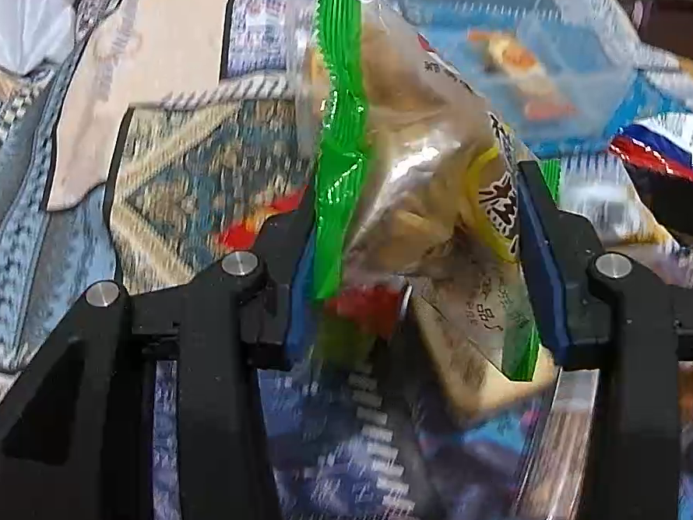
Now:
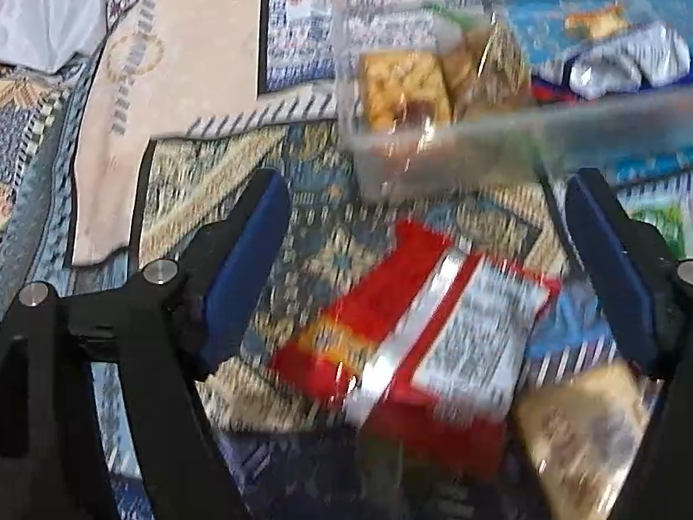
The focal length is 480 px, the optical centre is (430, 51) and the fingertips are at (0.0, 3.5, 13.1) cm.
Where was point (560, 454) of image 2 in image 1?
[450, 338]
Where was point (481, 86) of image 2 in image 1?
[397, 76]
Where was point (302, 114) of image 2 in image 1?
[255, 93]
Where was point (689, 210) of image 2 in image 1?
[565, 180]
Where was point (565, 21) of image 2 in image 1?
[469, 38]
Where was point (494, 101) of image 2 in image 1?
[406, 86]
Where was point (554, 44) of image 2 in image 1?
[460, 56]
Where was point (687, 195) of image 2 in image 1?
[565, 171]
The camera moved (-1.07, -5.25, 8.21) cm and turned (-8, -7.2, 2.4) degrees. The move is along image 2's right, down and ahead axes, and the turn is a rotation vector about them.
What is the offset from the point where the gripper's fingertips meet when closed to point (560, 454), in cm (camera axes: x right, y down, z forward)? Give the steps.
Match in image 1: (450, 338)
Lens distortion: too large to triangulate
Depth: about 13.3 cm
Right of the camera: about 5.1 cm
Down from the camera: about 15.8 cm
Offset = (right, down, depth) - fingertips = (5.1, 15.8, 13.3) - (0.0, 3.5, 13.1) = (5.1, 12.3, 0.2) cm
Would the fingertips close on that exact spot? no
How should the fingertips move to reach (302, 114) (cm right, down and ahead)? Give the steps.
Match in image 1: (255, 93)
Lens distortion: small
Without the rotation = (255, 93) rotated by (8, 7.2, -2.4) degrees = (322, 31)
Shift in y = 31 - 114 = -83 px
Pixels from centre = 31 - 51 = -20 px
Depth = (focal length * move down - pixels from centre * move ahead) / shift = (480 * (-5.25) - (-20) * 8.21) / (-83) = (-2520 - (-164.2)) / (-83) = -2355.8 / (-83) = 28.4 cm
Right of the camera: about -7.8 cm
Down from the camera: about 3.8 cm
Offset = (right, down, depth) - fingertips = (-7.8, 3.8, 28.4) - (0.0, 3.5, 13.1) = (-7.8, 0.3, 15.3) cm
Would the fingertips close on that exact spot? no
